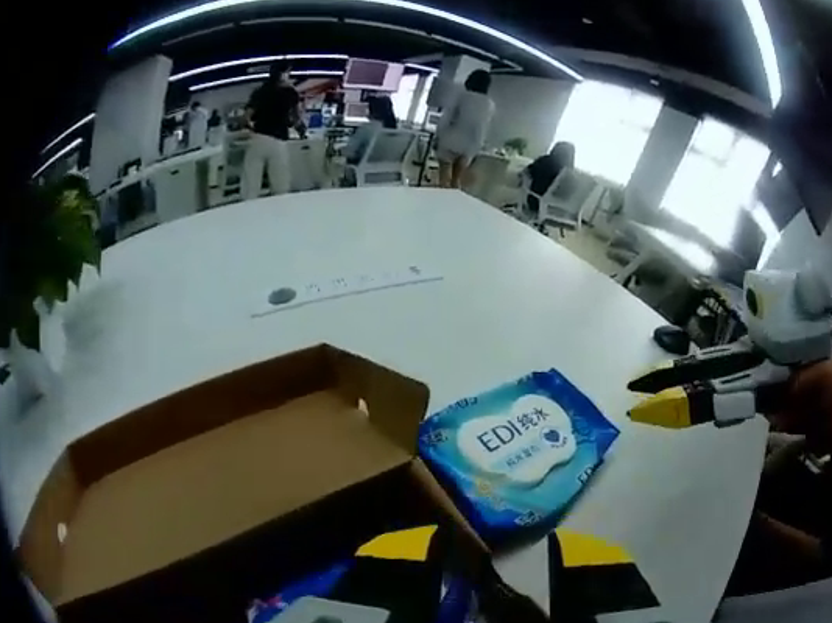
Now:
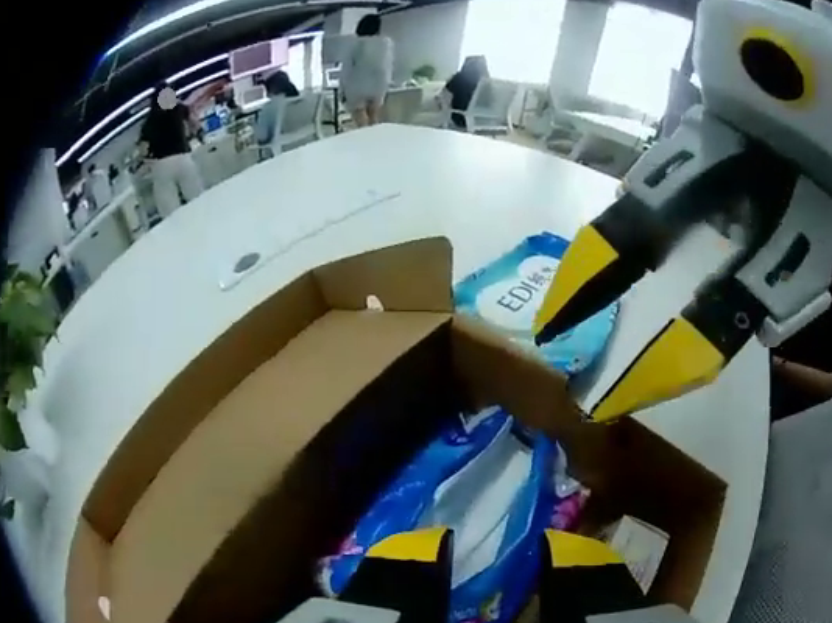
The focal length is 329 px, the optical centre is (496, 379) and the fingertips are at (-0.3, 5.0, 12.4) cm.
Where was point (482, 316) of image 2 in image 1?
[457, 448]
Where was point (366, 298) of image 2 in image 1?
[359, 399]
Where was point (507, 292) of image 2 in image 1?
[491, 428]
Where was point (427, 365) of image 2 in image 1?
[380, 493]
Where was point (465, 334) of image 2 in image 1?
[419, 481]
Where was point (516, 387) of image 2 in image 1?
[448, 542]
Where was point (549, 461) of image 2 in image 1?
[463, 600]
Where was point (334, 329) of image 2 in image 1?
[322, 416]
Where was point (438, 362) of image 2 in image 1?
[391, 492]
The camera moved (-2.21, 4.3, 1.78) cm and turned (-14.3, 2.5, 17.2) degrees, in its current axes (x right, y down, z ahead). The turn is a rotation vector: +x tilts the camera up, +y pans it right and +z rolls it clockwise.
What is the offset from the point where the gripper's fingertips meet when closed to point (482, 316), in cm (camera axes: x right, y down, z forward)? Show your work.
Match in image 1: (457, 448)
Lens distortion: small
With the camera's turn undone = (457, 448) rotated by (14.3, -2.5, -17.2) degrees = (453, 377)
Disparity in y = 377 - 316 = 61 px
Pixels from centre = 377 - 379 = -2 px
Depth = (focal length × move down - pixels from centre × move ahead) / disparity = (329 × 4.3 - (-2) × 1.78) / 61 = (1414.7 - (-3.56)) / 61 = 1418.26 / 61 = 23.3 cm
Right of the camera = (x - centre x) × depth / focal length = (482 - 496) × 23.3 / 329 = -1.0 cm
Down from the camera = (y - centre y) × depth / focal length = (316 - 379) × 23.3 / 329 = -4.5 cm
Offset = (right, down, depth) - fingertips = (-1.0, -4.5, 23.3) - (-0.3, 5.0, 12.4) = (-0.7, -9.5, 10.9) cm
If I closed now, would that point be between the fingertips? no
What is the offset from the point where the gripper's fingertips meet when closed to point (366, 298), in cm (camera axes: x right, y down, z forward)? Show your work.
Match in image 1: (359, 399)
Lens distortion: too large to triangulate
Depth ≈ 19.8 cm
Right of the camera ≈ -8.5 cm
Down from the camera ≈ -5.3 cm
Offset = (right, down, depth) - fingertips = (-8.5, -5.3, 19.8) - (-0.3, 5.0, 12.4) = (-8.2, -10.3, 7.4) cm
If I closed now, would that point be between the fingertips? no
